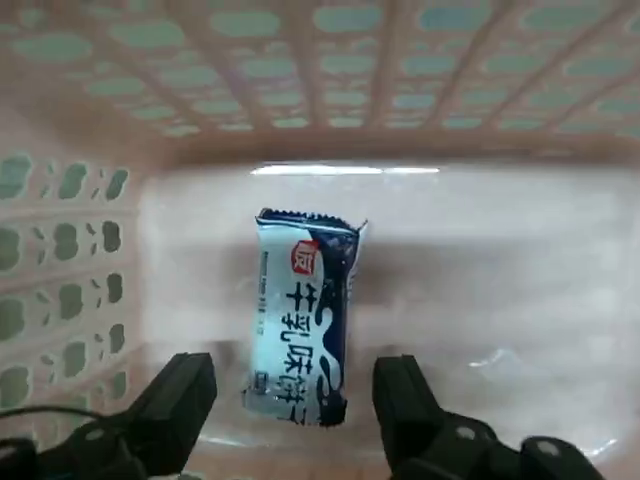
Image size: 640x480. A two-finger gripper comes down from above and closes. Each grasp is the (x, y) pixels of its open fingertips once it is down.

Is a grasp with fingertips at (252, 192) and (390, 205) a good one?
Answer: No

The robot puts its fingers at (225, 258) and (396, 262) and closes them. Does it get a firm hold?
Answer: Yes

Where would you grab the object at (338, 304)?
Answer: [[235, 303], [372, 316]]

